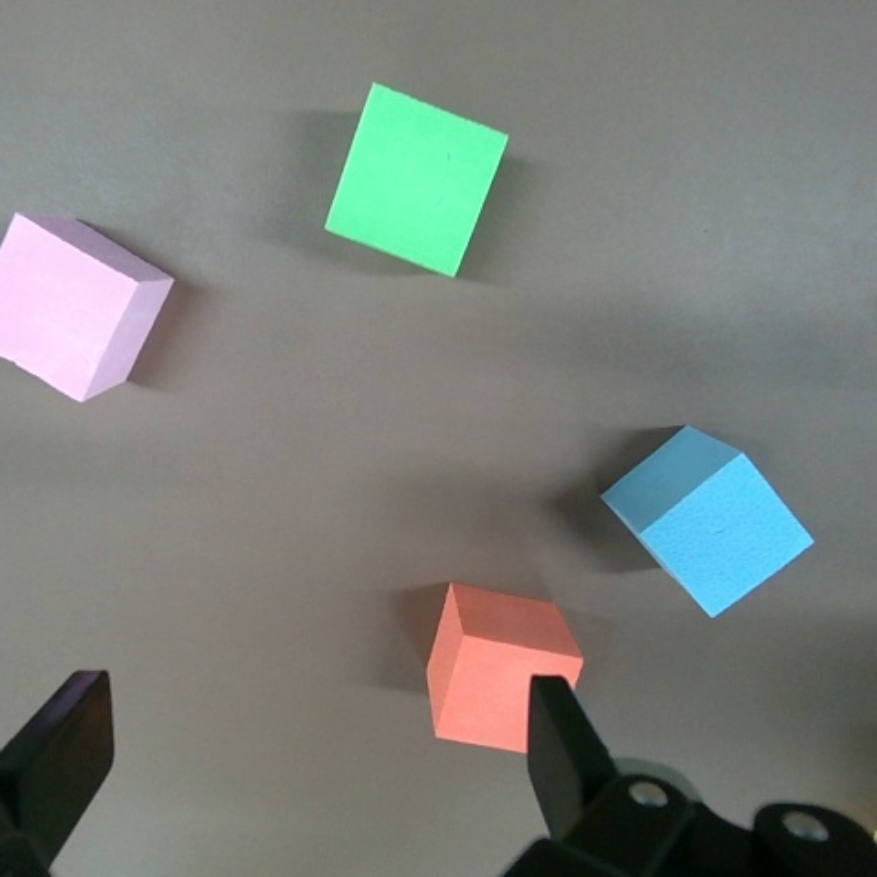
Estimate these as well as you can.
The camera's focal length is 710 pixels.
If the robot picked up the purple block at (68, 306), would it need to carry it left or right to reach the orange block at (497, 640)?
right
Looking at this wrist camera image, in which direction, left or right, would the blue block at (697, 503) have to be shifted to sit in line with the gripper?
left
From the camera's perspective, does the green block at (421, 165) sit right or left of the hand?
right
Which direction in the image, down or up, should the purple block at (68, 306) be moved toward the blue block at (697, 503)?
down
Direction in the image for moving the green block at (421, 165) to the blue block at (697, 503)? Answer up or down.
down
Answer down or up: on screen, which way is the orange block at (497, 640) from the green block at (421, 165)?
down
